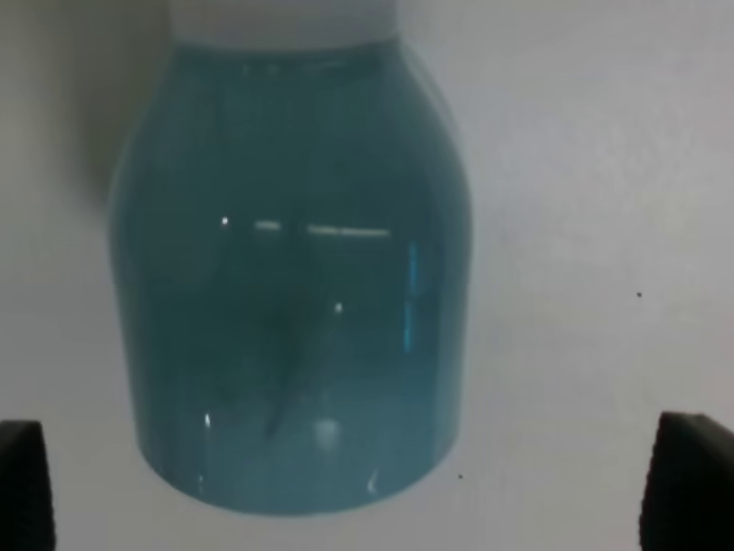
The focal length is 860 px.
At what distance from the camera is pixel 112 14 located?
18.5 centimetres

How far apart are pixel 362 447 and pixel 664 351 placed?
121 millimetres

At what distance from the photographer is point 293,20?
7.27 inches

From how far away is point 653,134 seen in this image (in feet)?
0.664

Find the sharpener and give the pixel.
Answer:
[292, 249]

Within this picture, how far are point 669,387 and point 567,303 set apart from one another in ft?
0.125

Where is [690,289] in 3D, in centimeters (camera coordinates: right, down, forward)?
(8.0, 0.3, 22.0)

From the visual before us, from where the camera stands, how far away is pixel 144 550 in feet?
0.813

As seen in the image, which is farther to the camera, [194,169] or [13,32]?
[13,32]

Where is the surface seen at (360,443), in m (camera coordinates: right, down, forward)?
(-0.001, 0.026, 0.134)

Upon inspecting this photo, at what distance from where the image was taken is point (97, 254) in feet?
0.684

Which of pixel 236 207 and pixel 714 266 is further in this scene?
pixel 714 266

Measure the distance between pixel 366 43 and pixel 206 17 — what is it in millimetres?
35

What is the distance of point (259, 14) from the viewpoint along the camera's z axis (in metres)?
0.184

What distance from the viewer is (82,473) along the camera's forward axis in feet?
0.773

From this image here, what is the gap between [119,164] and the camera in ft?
0.640

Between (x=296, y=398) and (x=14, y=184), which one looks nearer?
(x=296, y=398)

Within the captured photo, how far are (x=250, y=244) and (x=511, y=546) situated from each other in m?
0.165
